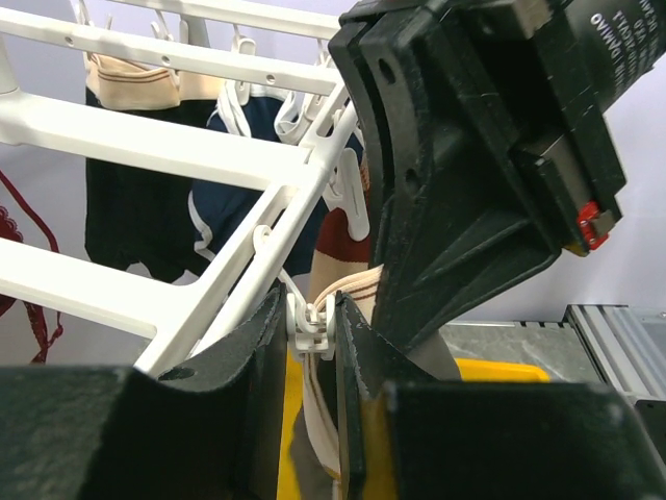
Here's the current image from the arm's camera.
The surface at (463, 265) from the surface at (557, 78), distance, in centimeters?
7.0 centimeters

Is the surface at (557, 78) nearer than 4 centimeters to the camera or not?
No

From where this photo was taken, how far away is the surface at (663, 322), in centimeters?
63.4 centimeters

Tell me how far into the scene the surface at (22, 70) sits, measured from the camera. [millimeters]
501 millimeters

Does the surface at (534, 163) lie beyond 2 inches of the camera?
Yes

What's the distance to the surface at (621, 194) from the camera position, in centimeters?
57.0 centimeters

